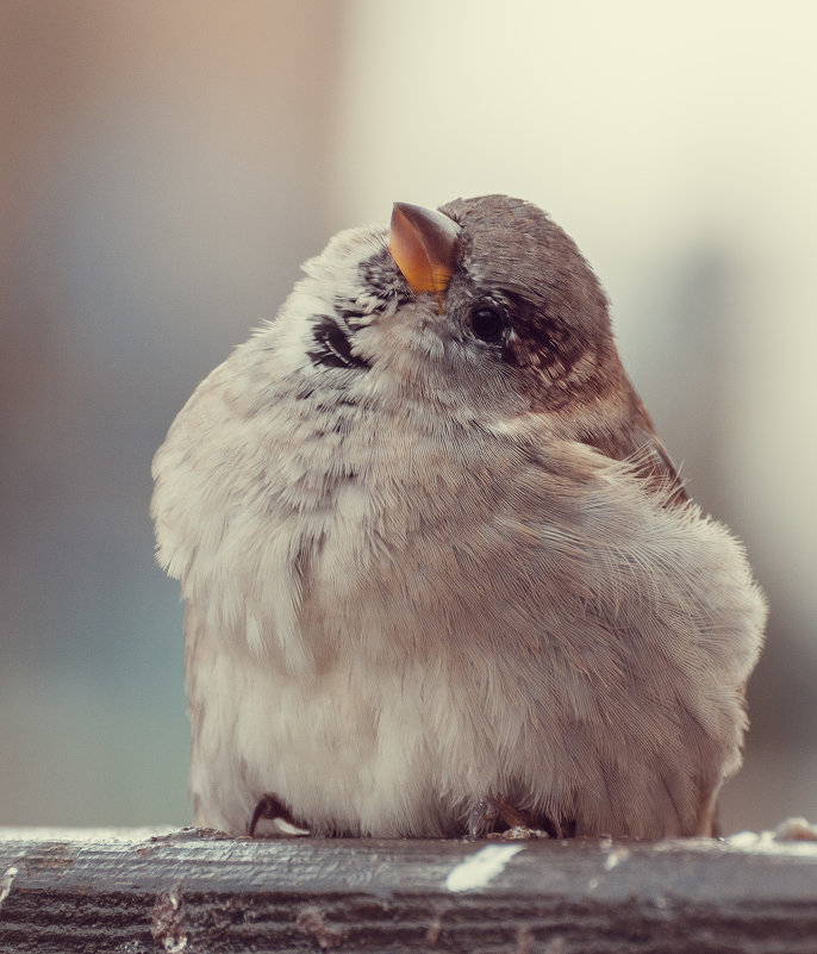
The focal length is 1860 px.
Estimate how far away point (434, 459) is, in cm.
24.9
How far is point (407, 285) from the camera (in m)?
0.27
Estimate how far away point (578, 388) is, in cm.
27.7
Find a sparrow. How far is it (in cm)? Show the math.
Pixel: (447, 557)
Endpoints: (332, 238), (552, 834)
Size in the image = √((552 - 332)² + (834 - 238)²) = 635 px
Actual size ≈ 8.6 cm
Distance from the camera = focal length · actual size / size in the image = 1860 · 8.6 / 635 = 25.2 cm
